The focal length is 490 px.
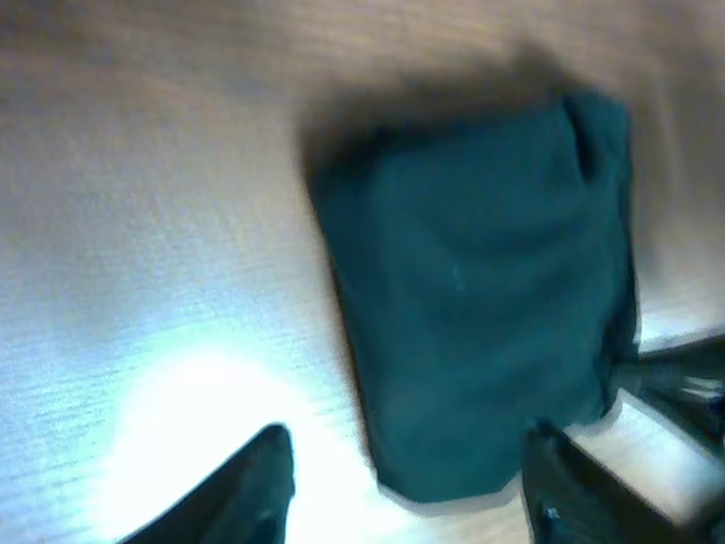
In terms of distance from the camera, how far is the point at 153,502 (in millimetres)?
214

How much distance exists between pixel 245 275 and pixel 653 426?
1.159 feet

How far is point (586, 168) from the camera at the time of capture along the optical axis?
25.3 centimetres

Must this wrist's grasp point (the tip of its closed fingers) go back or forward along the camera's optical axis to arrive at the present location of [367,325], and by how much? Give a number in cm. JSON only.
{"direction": "forward", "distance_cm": 12.9}

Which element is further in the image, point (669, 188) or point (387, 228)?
point (669, 188)

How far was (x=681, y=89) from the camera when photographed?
0.329 metres

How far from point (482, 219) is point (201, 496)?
0.188m

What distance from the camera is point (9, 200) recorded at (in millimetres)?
177

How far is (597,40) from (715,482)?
0.431 meters

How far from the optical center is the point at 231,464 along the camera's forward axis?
76mm

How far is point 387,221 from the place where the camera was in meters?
0.210

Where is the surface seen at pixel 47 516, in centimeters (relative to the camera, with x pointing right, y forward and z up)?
(-12.0, 19.7, -9.3)

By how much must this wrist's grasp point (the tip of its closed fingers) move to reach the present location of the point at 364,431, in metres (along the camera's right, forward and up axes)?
(-0.006, 0.160, -0.049)

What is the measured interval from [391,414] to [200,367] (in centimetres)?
9.0

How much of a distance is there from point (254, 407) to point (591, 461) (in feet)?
0.587

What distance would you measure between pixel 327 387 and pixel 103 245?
0.115 metres

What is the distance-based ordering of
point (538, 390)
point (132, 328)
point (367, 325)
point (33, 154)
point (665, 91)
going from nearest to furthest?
point (33, 154)
point (132, 328)
point (367, 325)
point (538, 390)
point (665, 91)

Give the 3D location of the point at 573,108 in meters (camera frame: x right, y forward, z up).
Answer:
(0.111, 0.249, 0.086)

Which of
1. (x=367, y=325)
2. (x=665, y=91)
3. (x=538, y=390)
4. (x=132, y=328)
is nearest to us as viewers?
(x=132, y=328)

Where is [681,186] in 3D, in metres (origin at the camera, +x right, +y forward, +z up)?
(0.241, 0.347, 0.064)

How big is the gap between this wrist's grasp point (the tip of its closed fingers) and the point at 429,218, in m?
0.138

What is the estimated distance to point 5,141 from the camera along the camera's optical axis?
0.174 meters

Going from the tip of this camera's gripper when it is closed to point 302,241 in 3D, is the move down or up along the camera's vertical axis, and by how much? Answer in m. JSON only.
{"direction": "up", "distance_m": 0.048}

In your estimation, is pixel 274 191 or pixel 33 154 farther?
pixel 274 191

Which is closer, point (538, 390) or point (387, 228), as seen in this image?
point (387, 228)

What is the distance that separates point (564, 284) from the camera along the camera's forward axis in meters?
0.258

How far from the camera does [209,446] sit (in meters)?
0.220
